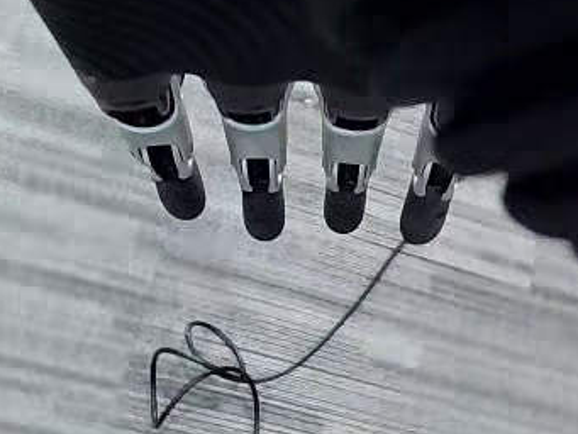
- Need depth of the spot at pixel 355,267 from the camera.
- Roughly 24.3 in
- Say whether the spot at pixel 327,36 sits closer to the lens than the spot at pixel 217,77 does. Yes or no?
- Yes
- Of the spot at pixel 14,360 and the spot at pixel 566,234, which has the smaller depth?
- The spot at pixel 566,234
- How far off is the spot at pixel 53,166 from whoever took this picture?
- Roughly 24.6 in
- Is distance camera to the spot at pixel 550,404 smaller than 10 in? Yes or no?
- No
- How far is the spot at pixel 566,234 to the spot at pixel 217,77?
- Roughly 2.5 in
